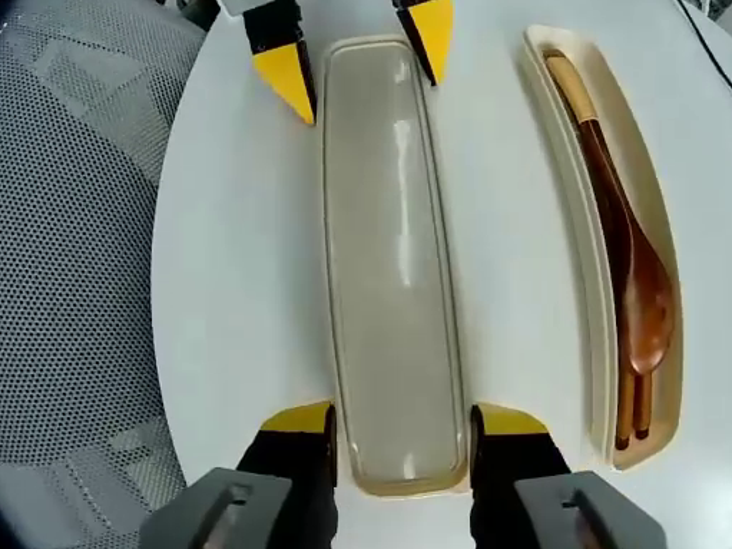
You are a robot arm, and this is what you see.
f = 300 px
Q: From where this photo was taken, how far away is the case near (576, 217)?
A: From the lens, the case near (576, 217) is about 11.2 cm away.
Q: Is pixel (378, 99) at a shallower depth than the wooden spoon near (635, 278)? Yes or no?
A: no
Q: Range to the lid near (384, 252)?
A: The distance from the camera to the lid near (384, 252) comes out to 12.9 cm.
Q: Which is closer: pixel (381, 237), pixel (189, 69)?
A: Looking at pixel (381, 237) and pixel (189, 69), what sits nearer the lens is pixel (381, 237).
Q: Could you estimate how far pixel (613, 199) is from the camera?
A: Looking through the camera, pixel (613, 199) is about 10.2 cm away.
